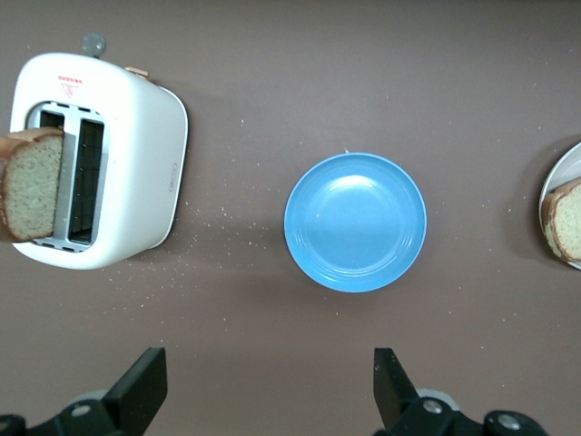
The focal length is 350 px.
Q: Which half of the photo would a careless crop have to discard to lose the toaster, right or left?
A: left
Q: Which way should the toaster be pushed to move it toward the middle of the photo, right or left?
A: right
